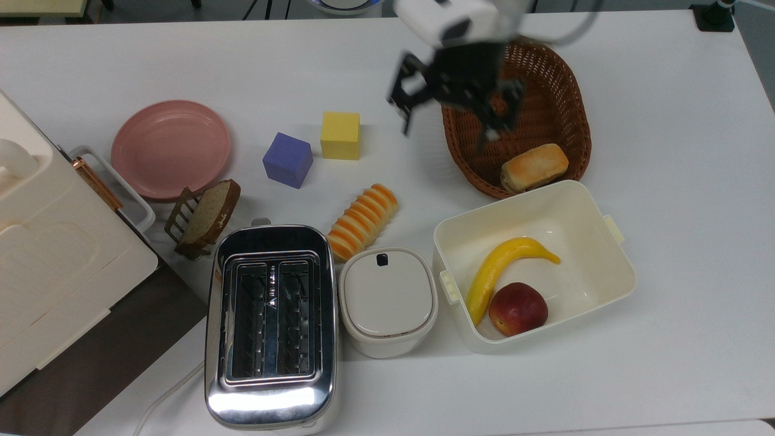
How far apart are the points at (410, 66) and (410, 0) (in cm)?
10.2
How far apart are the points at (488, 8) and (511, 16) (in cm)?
2.9
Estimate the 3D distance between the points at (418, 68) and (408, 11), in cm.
10.8
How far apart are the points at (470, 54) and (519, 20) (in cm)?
5.5
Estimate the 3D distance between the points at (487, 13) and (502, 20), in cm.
2.0
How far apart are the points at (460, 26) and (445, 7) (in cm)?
2.1
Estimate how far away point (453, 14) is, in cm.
47.9
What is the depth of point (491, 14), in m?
0.490
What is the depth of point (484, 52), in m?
0.533
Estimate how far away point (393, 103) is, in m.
0.629
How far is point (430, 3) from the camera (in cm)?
48.8
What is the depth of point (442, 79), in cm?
59.4
